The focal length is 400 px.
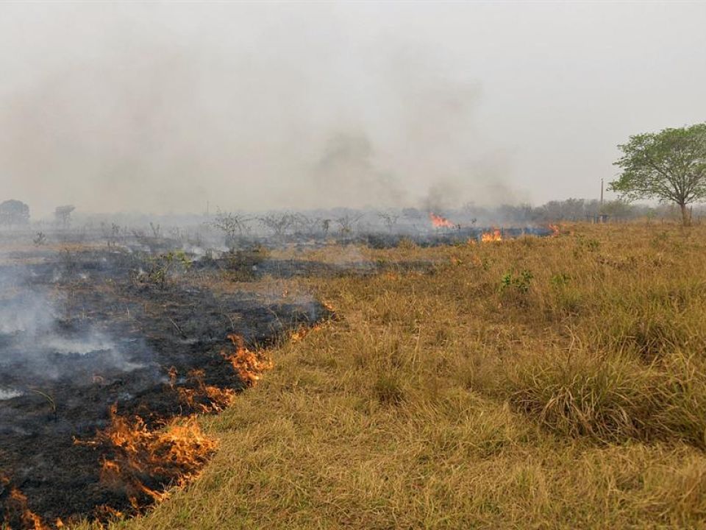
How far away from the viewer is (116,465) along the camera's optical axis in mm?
2875

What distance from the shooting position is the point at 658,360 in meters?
3.99

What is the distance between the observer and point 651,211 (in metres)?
33.0

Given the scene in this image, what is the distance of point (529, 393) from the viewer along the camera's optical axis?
3562 millimetres

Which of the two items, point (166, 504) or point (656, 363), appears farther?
point (656, 363)

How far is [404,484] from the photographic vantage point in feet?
8.80

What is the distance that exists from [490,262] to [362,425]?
27.1 feet

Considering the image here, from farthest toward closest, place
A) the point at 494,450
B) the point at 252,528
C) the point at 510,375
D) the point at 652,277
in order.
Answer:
the point at 652,277 > the point at 510,375 > the point at 494,450 > the point at 252,528

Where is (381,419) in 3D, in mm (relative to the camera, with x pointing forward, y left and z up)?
(3611, -253, -1383)

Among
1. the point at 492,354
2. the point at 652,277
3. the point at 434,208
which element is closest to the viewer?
the point at 492,354

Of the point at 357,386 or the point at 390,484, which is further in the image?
the point at 357,386

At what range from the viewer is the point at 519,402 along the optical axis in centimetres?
360

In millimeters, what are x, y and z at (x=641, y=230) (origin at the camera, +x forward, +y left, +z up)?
(17828, -12729, 1508)

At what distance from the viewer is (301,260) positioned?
43.8 ft

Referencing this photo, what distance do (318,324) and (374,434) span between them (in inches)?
124

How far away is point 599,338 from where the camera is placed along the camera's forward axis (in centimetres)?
417

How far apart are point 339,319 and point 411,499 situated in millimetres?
4187

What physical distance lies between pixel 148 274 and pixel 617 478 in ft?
33.3

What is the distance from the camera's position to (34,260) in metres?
13.0

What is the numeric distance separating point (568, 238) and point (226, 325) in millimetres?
13695

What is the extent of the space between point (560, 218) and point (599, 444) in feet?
114

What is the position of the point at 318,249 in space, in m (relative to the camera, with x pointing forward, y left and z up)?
(17.34, 1.47, 0.65)

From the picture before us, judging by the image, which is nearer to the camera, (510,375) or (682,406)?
(682,406)
